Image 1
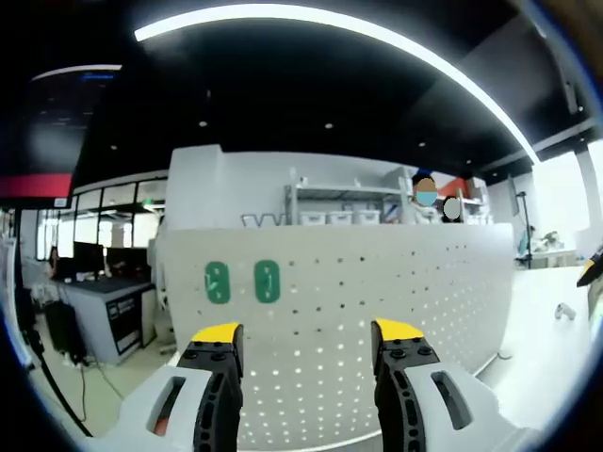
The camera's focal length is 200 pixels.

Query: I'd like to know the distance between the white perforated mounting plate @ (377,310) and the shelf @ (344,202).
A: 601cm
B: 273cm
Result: B: 273cm
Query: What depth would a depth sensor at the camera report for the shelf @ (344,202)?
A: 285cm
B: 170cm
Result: A: 285cm
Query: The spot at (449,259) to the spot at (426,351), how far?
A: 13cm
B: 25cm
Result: B: 25cm
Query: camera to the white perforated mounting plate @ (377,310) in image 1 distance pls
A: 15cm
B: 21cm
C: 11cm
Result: B: 21cm
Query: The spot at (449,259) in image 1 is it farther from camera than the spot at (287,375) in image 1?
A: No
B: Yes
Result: B: Yes
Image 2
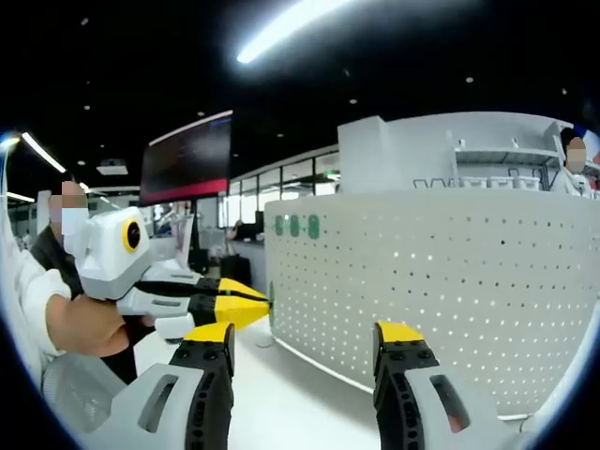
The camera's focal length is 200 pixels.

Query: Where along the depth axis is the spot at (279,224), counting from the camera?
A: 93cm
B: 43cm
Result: B: 43cm
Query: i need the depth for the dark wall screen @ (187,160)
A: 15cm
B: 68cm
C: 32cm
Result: B: 68cm
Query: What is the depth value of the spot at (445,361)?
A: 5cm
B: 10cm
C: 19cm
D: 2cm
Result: C: 19cm
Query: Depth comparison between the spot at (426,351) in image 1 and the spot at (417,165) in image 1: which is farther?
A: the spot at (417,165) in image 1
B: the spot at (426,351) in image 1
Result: A: the spot at (417,165) in image 1
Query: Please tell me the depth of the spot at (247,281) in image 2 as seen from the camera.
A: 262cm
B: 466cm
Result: A: 262cm
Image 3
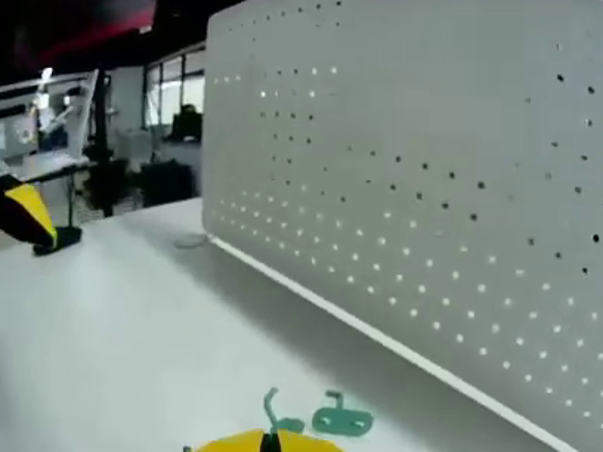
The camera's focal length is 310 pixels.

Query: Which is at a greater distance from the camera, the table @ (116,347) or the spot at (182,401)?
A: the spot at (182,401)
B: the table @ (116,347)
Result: B: the table @ (116,347)
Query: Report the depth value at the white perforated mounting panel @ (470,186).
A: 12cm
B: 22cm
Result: B: 22cm
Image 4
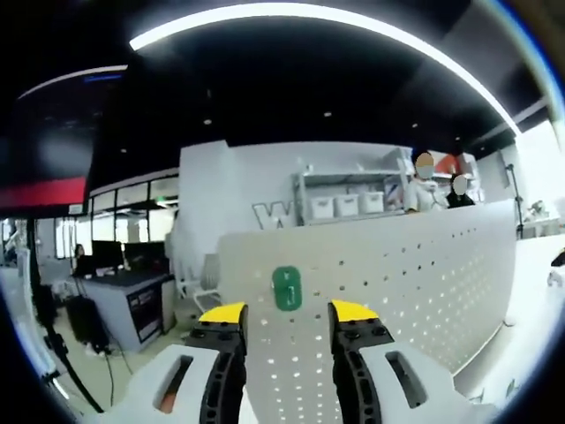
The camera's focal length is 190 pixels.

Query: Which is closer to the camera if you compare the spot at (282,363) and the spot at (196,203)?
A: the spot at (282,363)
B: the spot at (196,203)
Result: A: the spot at (282,363)
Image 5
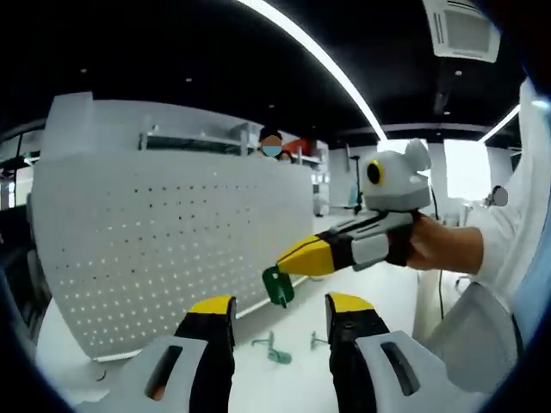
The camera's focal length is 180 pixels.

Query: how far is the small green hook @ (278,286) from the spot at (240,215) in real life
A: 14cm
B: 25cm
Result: B: 25cm
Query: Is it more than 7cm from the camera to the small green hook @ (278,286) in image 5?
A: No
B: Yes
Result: B: Yes
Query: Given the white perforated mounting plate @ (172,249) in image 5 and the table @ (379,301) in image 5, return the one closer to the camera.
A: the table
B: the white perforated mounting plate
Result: B: the white perforated mounting plate
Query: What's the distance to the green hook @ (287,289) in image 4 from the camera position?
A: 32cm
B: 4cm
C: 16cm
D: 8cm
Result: C: 16cm
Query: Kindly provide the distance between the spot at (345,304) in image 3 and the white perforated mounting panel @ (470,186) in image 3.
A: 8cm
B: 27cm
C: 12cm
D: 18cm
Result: D: 18cm
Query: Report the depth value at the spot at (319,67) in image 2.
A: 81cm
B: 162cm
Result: B: 162cm
